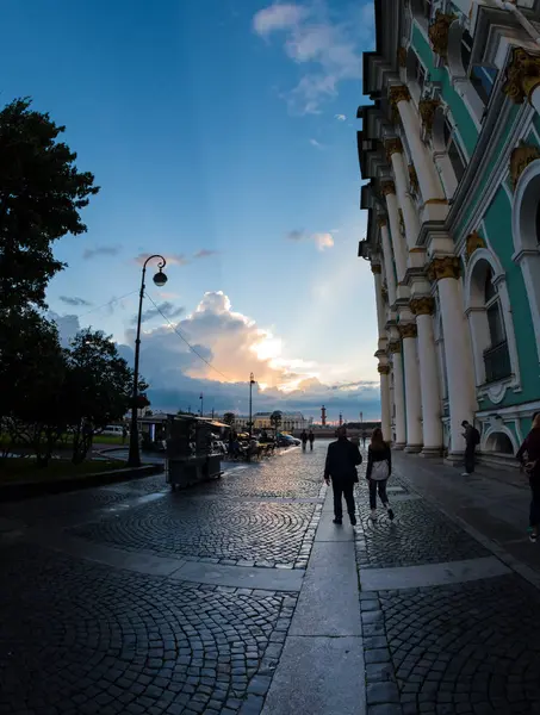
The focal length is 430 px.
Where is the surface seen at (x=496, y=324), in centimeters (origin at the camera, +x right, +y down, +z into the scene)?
(832, -120, 1573)

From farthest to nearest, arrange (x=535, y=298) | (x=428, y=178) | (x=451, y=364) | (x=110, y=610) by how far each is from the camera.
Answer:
(x=428, y=178)
(x=451, y=364)
(x=535, y=298)
(x=110, y=610)

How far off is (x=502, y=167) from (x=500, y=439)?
863cm

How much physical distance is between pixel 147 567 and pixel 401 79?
26683mm

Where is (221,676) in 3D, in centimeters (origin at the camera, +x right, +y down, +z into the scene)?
(-34, 220, 295)

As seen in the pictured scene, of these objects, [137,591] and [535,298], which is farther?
[535,298]

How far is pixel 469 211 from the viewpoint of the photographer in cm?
1566

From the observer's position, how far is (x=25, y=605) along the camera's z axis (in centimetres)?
409

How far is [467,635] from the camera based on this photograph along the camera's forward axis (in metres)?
3.36

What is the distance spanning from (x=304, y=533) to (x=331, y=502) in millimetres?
3112

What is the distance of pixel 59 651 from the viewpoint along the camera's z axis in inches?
128

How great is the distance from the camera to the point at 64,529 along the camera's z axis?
24.6 feet

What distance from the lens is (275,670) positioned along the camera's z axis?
3002 millimetres

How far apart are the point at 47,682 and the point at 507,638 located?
10.9ft

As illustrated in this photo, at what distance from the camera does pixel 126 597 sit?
4.35 metres

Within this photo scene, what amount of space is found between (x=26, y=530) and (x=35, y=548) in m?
1.41

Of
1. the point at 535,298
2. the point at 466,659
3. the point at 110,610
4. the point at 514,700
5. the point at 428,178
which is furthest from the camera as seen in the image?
the point at 428,178

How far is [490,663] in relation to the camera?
116 inches

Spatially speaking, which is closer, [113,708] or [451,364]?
[113,708]

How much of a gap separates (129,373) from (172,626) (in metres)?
15.9

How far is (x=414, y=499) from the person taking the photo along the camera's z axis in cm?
959

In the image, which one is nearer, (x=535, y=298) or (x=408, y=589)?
(x=408, y=589)

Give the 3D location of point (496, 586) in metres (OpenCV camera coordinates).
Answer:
(2.29, 2.32, 4.33)
